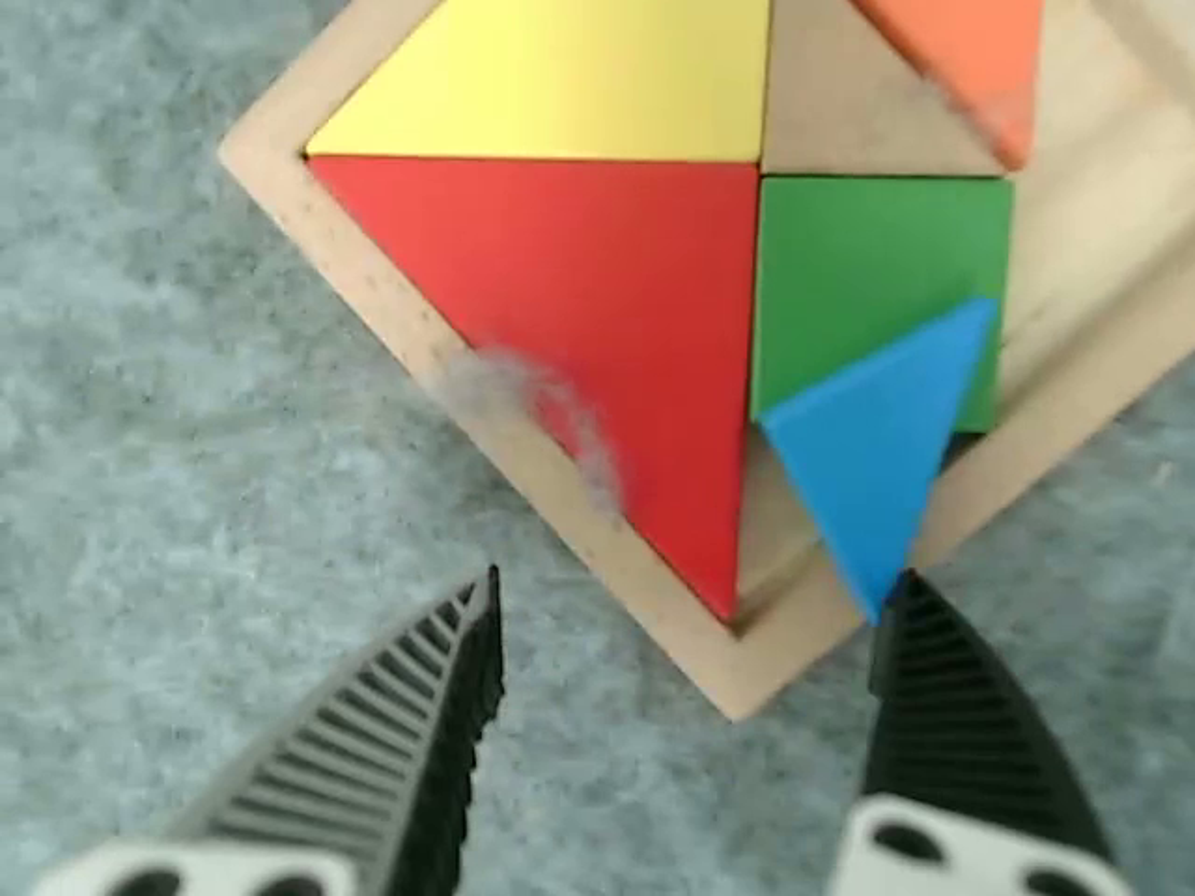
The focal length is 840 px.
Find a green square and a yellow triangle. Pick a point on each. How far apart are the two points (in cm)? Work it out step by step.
Green square: at (865, 256), depth: about 12.2 cm
Yellow triangle: at (499, 79), depth: about 12.5 cm
Offset in the image plane: about 5.9 cm
Depth offset = 12.5 - 12.2 = 0.3 cm
Distance = sqrt(offset in the image plane^2 + depth offset^2) = sqrt(5.9^2 + 0.3^2) = 5.9 cm
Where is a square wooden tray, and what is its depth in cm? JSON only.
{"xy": [1102, 297], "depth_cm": 12.7}
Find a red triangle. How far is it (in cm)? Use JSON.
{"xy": [607, 271], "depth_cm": 12.6}
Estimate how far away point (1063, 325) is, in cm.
12.8
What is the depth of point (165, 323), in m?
0.144
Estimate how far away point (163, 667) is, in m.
0.152
